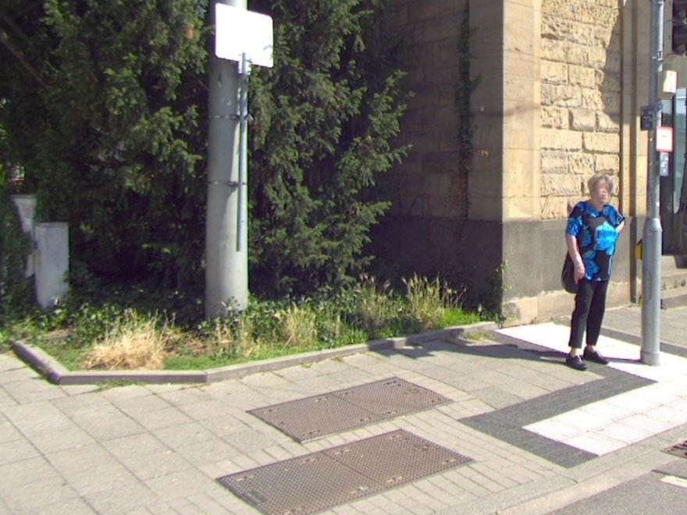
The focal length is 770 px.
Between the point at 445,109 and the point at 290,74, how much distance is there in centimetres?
151

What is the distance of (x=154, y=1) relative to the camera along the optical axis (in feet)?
20.0

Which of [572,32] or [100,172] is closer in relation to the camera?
[100,172]

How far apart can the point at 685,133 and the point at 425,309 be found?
595cm

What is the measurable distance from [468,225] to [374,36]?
2358mm

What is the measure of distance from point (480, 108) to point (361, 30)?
146 centimetres

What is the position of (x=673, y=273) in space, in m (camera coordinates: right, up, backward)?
(4.14, -0.20, -9.48)

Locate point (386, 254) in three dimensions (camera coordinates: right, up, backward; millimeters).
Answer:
(465, 32, -8212)

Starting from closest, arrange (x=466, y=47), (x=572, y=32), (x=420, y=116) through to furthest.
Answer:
(x=466, y=47) < (x=420, y=116) < (x=572, y=32)

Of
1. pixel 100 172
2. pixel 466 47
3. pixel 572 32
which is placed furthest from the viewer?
pixel 572 32

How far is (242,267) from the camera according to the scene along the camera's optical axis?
732 cm

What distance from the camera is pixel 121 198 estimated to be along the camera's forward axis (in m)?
6.65

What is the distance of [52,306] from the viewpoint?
668cm

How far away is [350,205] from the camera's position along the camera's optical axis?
868 centimetres

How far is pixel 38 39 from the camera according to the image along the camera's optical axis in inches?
275

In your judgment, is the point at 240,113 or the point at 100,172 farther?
the point at 240,113

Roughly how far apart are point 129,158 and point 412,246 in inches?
114

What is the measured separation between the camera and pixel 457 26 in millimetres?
7112

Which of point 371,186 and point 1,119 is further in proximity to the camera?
point 371,186

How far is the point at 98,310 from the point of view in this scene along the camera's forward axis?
6.68 m

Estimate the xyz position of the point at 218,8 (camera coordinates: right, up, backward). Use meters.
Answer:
(-1.09, 2.09, -6.70)

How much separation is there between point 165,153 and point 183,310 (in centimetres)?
123

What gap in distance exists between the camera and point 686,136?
981 centimetres
